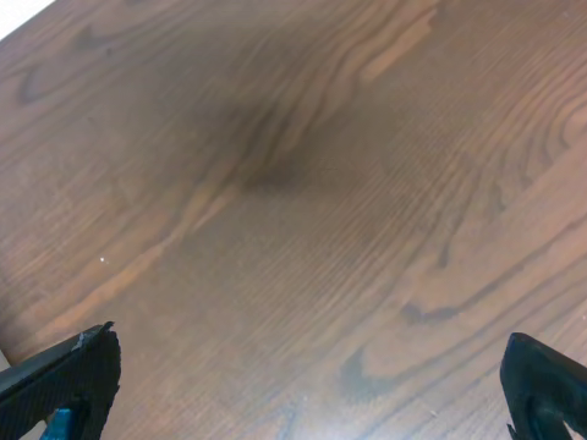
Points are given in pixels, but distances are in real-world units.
**Question:** How far is pixel column 11, row 227 to pixel column 371, row 194?
**Answer:** Approximately 36.3 cm.

**Question:** Would you say pixel column 455, row 116 sits under 90 cm away from the camera? Answer yes or no.
**Answer:** Yes.

**Question:** How far away from the viewer does pixel column 237, row 329 sit?
**Answer:** Approximately 35.4 cm.

**Question:** Say the depth of pixel column 371, row 194.
**Answer:** Approximately 37.1 cm.

